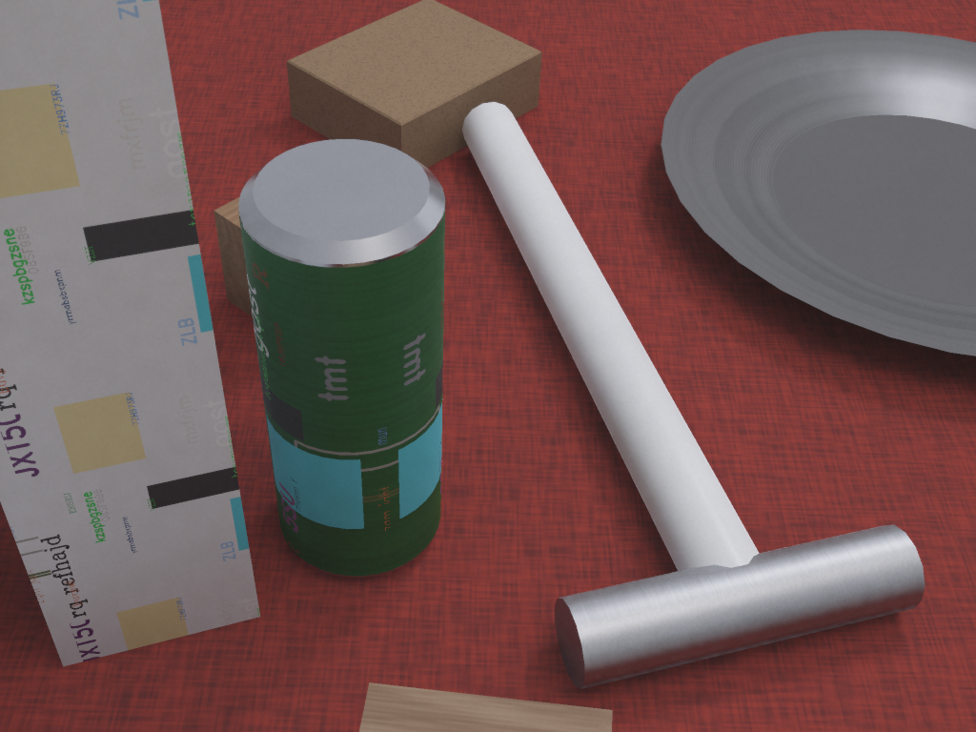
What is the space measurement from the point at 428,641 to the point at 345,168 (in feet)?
0.48

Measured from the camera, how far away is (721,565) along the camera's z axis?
1.169 ft

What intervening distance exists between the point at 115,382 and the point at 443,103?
0.28 m

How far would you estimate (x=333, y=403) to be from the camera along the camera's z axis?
31.9 centimetres

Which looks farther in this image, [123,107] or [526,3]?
[526,3]

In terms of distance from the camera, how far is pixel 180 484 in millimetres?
315

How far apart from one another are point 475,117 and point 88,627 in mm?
293

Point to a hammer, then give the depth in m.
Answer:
(671, 476), 0.382 m

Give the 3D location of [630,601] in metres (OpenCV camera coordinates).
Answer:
(0.041, 0.068, 0.343)

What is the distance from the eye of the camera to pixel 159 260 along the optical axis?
0.27 m

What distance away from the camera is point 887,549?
1.183ft

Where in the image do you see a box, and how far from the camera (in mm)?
[412, 80], 542 mm

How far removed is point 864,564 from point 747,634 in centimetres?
4.3

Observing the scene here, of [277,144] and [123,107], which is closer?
[123,107]

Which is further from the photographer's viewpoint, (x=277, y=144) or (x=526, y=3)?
(x=526, y=3)

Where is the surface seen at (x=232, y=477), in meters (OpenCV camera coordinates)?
(-0.069, 0.030, 0.320)

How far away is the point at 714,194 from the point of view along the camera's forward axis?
512 mm

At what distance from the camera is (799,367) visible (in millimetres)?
457

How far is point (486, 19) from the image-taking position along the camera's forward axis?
65.3 cm
